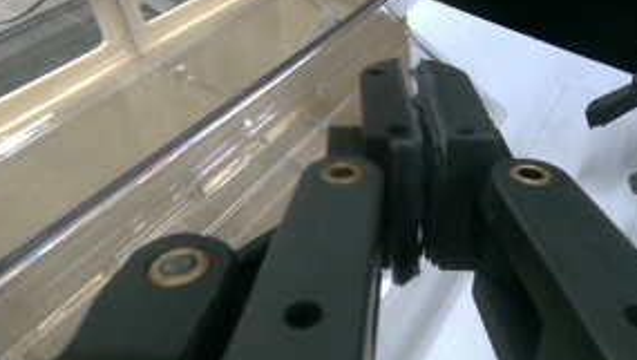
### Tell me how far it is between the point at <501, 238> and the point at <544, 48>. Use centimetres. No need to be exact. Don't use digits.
Fifty centimetres

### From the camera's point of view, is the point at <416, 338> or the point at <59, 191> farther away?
The point at <416, 338>

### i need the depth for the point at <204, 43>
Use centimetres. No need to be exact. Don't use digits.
Twenty-nine centimetres

